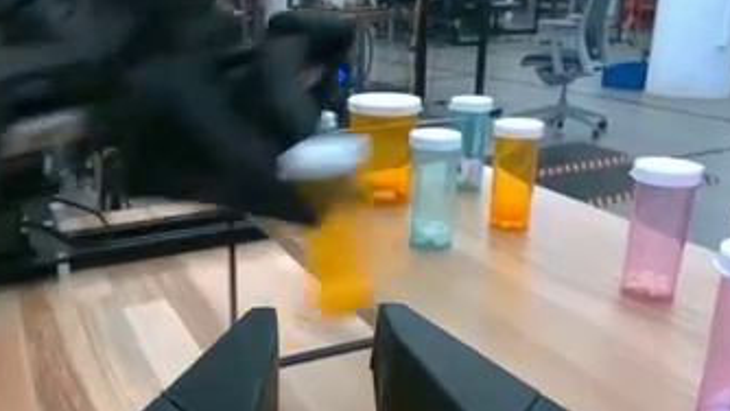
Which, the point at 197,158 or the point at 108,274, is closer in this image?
the point at 197,158

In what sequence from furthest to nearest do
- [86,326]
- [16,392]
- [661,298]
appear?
[86,326], [16,392], [661,298]

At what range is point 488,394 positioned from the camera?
0.077 m

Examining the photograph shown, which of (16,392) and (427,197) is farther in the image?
(16,392)

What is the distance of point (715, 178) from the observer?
378.9cm

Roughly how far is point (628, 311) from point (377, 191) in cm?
18.1

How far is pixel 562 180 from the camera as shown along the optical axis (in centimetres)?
389.8

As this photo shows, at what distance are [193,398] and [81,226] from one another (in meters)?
0.775

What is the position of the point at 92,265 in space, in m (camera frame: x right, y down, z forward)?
(-0.287, 0.063, 0.714)

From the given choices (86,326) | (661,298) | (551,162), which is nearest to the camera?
(661,298)

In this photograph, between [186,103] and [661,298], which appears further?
[661,298]

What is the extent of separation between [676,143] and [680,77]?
101.9cm

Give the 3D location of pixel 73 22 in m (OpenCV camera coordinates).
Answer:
(-0.120, -0.075, 0.277)

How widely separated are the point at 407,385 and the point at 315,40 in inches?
9.97

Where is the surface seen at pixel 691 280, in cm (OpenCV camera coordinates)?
(15.5, 3.7, 36.5)

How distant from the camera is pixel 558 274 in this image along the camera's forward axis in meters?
0.368

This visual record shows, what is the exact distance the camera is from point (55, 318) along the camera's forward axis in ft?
1.987

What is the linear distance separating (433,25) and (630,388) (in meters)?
4.941

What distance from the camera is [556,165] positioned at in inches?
163.19

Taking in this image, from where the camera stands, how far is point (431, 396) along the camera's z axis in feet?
0.271

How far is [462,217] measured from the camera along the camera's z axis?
1.468 feet

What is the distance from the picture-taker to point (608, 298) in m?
0.342

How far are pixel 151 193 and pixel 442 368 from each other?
20.6cm
